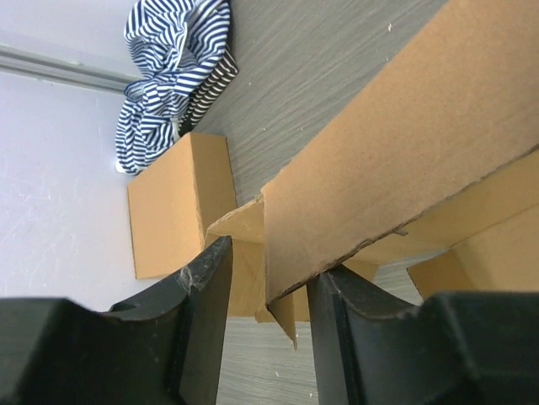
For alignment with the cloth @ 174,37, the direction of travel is left.
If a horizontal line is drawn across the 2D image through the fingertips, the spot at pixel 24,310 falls below it.
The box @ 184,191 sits 330 millimetres from the gripper's fingertips.
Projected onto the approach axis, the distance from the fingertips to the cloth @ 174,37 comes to 382 millimetres.
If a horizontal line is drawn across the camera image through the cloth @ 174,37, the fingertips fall below it.
